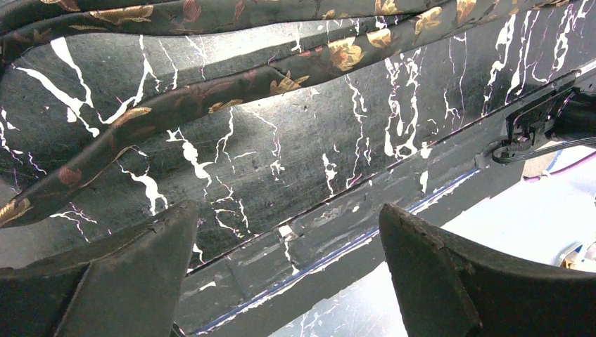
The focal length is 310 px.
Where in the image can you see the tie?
[210,98]

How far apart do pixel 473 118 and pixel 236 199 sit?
0.867 feet

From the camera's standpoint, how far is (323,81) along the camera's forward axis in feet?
0.731

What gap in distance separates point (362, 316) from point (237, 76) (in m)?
0.328

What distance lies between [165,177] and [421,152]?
241mm

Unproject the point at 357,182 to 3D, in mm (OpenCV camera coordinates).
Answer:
(55, 13, 280)

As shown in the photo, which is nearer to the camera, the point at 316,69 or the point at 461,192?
the point at 316,69

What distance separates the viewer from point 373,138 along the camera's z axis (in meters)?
0.269

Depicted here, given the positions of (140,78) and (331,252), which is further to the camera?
(331,252)

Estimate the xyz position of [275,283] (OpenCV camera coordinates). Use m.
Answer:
(-0.021, 0.108, 0.285)

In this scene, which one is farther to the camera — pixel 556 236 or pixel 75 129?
pixel 556 236

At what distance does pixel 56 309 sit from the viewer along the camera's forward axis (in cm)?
5.9

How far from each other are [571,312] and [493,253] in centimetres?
3.5

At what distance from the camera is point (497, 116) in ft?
1.130

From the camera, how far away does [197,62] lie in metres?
0.179

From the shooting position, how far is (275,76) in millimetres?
202

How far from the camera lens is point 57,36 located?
0.475ft

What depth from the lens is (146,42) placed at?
0.534 feet
